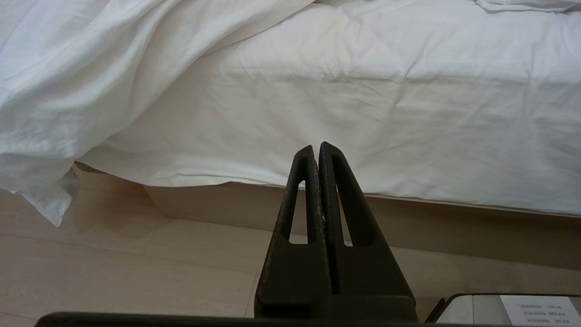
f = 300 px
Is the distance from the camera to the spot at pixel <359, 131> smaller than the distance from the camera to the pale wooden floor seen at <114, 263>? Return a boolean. True
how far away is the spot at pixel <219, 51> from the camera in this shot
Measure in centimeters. 45.1 centimeters.
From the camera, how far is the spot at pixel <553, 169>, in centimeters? 43.7 centimeters.
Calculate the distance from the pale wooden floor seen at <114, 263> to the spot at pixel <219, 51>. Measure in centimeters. 73.3 centimeters.
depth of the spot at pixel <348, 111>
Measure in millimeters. 458 millimeters.
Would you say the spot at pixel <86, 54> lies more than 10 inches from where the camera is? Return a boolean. True
